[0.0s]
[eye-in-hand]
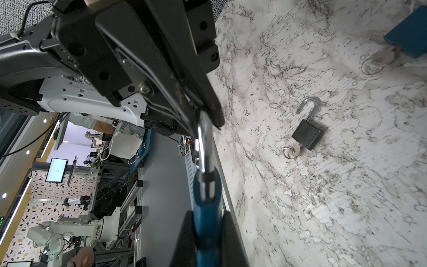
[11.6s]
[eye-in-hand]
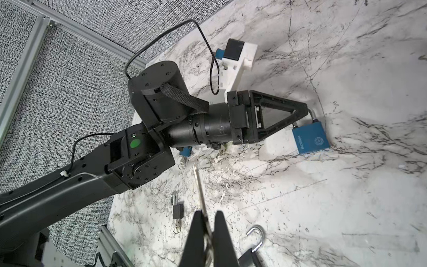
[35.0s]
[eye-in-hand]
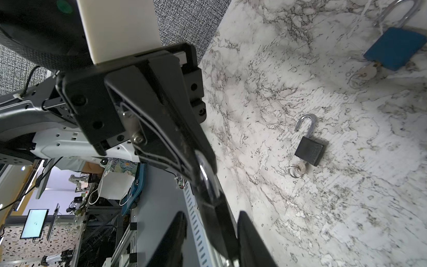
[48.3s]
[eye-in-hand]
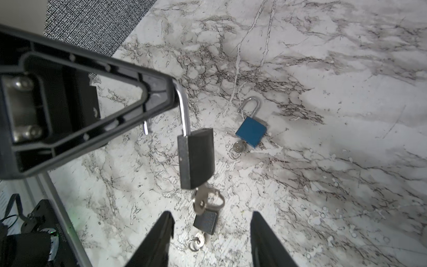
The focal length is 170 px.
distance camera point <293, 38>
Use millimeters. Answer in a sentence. The photo places point <293, 38> at a depth of 314mm.
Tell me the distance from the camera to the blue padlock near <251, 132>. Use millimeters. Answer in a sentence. The distance between the lens and the blue padlock near <251, 132> is 270mm.
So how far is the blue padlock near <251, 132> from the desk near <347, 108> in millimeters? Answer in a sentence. Going straight from the blue padlock near <251, 132> to the desk near <347, 108> covers 138mm.
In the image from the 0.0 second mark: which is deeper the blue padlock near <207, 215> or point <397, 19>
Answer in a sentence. Between the blue padlock near <207, 215> and point <397, 19>, the more distant from the lens is point <397, 19>.
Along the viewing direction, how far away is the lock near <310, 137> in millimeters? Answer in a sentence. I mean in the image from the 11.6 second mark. The depth of the lock near <310, 137> is 238mm.
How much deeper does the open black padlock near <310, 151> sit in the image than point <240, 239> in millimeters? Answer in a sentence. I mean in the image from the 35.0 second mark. The depth of the open black padlock near <310, 151> minus the depth of point <240, 239> comes out to 156mm.
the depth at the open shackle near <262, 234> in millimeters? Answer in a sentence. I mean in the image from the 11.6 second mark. The camera sees the open shackle near <262, 234> at a depth of 270mm.
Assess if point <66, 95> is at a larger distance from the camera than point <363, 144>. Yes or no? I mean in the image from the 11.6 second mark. Yes.
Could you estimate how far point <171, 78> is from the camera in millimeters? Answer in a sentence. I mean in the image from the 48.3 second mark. Measured from the camera, point <171, 78> is 91mm away.
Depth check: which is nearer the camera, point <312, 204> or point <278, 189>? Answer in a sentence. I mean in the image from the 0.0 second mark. Of point <312, 204> and point <278, 189>, the camera is closer to point <312, 204>.
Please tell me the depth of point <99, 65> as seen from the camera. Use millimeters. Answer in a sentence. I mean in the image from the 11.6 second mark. The estimated depth of point <99, 65> from the camera is 776mm.
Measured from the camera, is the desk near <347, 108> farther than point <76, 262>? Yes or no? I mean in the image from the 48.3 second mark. No.
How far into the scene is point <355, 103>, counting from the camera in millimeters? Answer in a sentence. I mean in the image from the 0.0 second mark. In camera coordinates, point <355, 103> has a depth of 203mm.
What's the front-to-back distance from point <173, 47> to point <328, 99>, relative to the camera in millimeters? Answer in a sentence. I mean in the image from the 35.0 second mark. Point <328, 99> is more remote from the camera than point <173, 47> by 99mm.
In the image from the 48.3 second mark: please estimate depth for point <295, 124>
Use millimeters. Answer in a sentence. From the lens, point <295, 124> is about 265mm away.
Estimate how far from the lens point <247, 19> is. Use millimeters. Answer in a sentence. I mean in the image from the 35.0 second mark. Along the camera's viewing axis, point <247, 19> is 431mm out.
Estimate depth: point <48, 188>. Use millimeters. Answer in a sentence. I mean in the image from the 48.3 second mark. The photo places point <48, 188> at a depth of 394mm.
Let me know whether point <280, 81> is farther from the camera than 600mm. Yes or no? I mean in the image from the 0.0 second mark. No.
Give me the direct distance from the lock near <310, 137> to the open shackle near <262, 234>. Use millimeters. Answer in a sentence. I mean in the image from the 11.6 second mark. Measured point to point, the lock near <310, 137> and the open shackle near <262, 234> are 152mm apart.
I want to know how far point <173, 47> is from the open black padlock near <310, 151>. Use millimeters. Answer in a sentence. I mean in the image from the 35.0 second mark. The actual distance between point <173, 47> and the open black padlock near <310, 151> is close to 208mm.
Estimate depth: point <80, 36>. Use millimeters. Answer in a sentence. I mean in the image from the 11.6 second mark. The distance from the camera to point <80, 36> comes out to 717mm.
